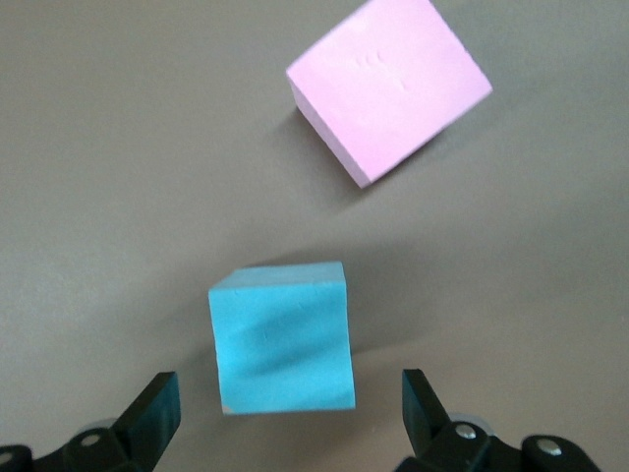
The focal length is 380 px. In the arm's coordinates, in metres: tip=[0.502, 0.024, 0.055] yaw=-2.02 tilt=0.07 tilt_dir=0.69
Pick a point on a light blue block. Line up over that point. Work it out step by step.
Light blue block: pixel (278, 317)
Where the gripper would land: (292, 371)
Error right in the picture ≈ -0.005 m
Error up in the picture ≈ 0.024 m
Picture right, in the arm's axes = (cos(yaw), sin(yaw)) = (cos(-2.02), sin(-2.02)) = (-0.434, -0.901)
Picture up, in the arm's axes = (-sin(yaw), cos(yaw)) = (0.901, -0.434)
Move = error right × picture right + error up × picture up = -0.005 × (-0.434, -0.901) + 0.024 × (0.901, -0.434) = (0.024, -0.006) m
Goal = tip + move = (0.502, 0.024) + (0.024, -0.006) = (0.526, 0.018) m
Distance to move = √(0.024² + (-0.006)²) = 0.025 m
Lined up already (within 0.02 m)? 0.025 ≥ 0.02, so no
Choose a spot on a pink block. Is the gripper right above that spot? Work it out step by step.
Pink block: pixel (389, 78)
Where the gripper would land: (292, 371)
Error right in the picture ≈ 0.042 m
Error up in the picture ≈ 0.124 m
Picture right, in the arm's axes = (cos(yaw), sin(yaw)) = (cos(-2.02), sin(-2.02)) = (-0.434, -0.901)
Picture up, in the arm's axes = (-sin(yaw), cos(yaw)) = (0.901, -0.434)
Move = error right × picture right + error up × picture up = 0.042 × (-0.434, -0.901) + 0.124 × (0.901, -0.434) = (0.093, -0.092) m
Goal = tip + move = (0.502, 0.024) + (0.093, -0.092) = (0.595, -0.068) m
Distance to move = √(0.093² + (-0.092)²) = 0.131 m
Lined up (within 0.02 m)? 0.131 ≥ 0.02, so no
